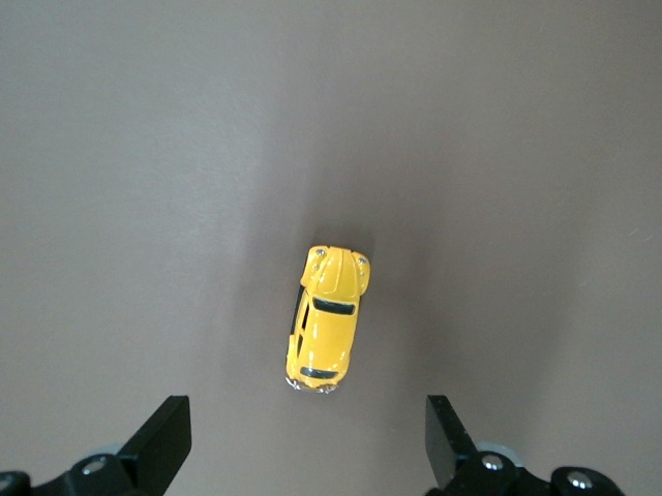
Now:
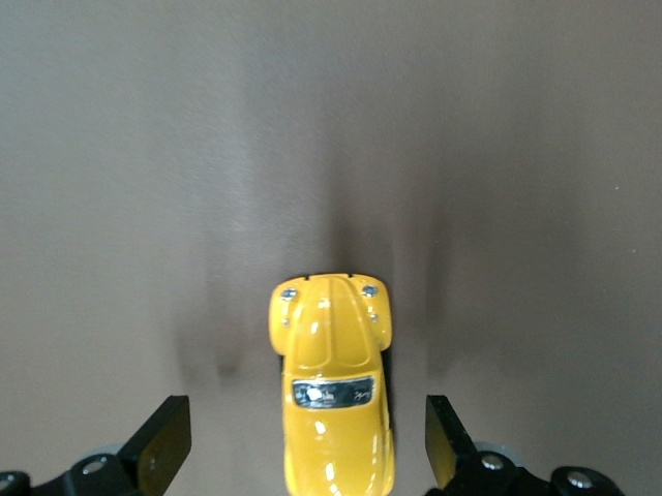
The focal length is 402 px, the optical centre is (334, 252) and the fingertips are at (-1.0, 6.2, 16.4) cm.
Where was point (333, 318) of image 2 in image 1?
[341, 271]
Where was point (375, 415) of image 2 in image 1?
[352, 325]
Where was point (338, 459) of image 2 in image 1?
[323, 346]
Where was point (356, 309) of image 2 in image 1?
[354, 270]
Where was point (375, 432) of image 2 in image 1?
[349, 336]
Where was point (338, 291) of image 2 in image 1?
[346, 257]
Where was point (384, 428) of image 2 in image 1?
[352, 334]
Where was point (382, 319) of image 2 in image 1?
[364, 278]
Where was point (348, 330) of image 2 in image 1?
[347, 278]
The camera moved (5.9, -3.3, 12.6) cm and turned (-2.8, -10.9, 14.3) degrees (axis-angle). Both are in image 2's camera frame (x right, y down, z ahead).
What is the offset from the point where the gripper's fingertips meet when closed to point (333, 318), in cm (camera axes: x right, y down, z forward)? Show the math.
Same point in image 1: (341, 271)
Lens distortion: small
Corrected for the turn = (341, 271) rotated by (2.8, 10.9, -14.3) degrees = (420, 240)
Shift in x = 420 − 333 = 87 px
Pixels from centre = 420 − 334 = 86 px
Depth = (focal length × move right − pixels from centre × move ahead) / shift = (402 × 5.9 − 86 × 12.6) / 87 = (2371.8 − 1083.6) / 87 = 1288.2 / 87 = 14.8 cm
Right of the camera = (x − centre x) × depth / focal length = (333 − 334) × 14.8 / 402 = 0.0 cm
Down from the camera = (y − centre y) × depth / focal length = (318 − 252) × 14.8 / 402 = 2.4 cm
From the fingertips = (right, down, depth) − fingertips = (0.0, 2.4, 14.8) − (-1.0, 6.2, 16.4) = (1.0, -3.8, -1.6) cm
Between the fingers? no
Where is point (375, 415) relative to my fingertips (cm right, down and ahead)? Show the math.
Same point in image 1: (352, 325)
Lens distortion: small
Corrected for the turn = (352, 325) rotated by (2.8, 10.9, -14.3) degrees = (445, 290)
Shift in y = 290 − 415 = -125 px
Pixels from centre = 290 − 252 = 38 px
Depth = (focal length × move down − pixels from centre × move ahead) / shift = (402 × (-3.3) − 38 × 12.6) / (-125) = (-1326.6 − 478.8) / (-125) = -1805.4 / (-125) = 14.4 cm
Right of the camera = (x − centre x) × depth / focal length = (375 − 334) × 14.4 / 402 = 1.5 cm
Down from the camera = (y − centre y) × depth / focal length = (415 − 252) × 14.4 / 402 = 5.8 cm
From the fingertips = (right, down, depth) − fingertips = (1.5, 5.8, 14.4) − (-1.0, 6.2, 16.4) = (2.5, -0.4, -2.0) cm
Between the fingers? maybe
